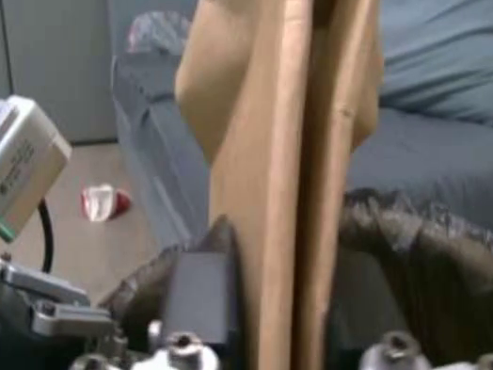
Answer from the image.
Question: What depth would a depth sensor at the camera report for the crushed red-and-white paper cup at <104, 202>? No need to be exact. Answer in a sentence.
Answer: The z-distance from the camera to the crushed red-and-white paper cup at <104, 202> is 1.3m.

